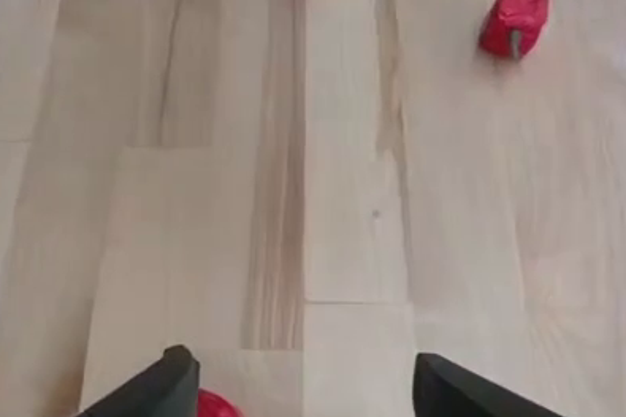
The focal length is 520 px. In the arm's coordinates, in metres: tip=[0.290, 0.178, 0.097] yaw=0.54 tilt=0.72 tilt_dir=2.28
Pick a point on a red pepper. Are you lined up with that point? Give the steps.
Red pepper: pixel (517, 18)
Spot straight below the gripper: (328, 415)
Gap right in the image ~ 0.094 m
Gap up in the image ~ 0.177 m
Image right, in the arm's axes = (cos(yaw), sin(yaw)) = (cos(0.54), sin(0.54)) = (0.858, 0.514)
Image up, in the arm's axes = (-sin(yaw), cos(yaw)) = (-0.514, 0.858)
Move = gap right * image right + gap up * image up = 0.094 * (0.858, 0.514) + 0.177 * (-0.514, 0.858) = (-0.010, 0.200) m
Target = tip + move = (0.290, 0.178) + (-0.010, 0.200) = (0.280, 0.378) m
Distance to move = sqrt((-0.010)**2 + 0.200**2) = 0.200 m
Lined up (within 0.02 m)? 0.200 >= 0.02, so no
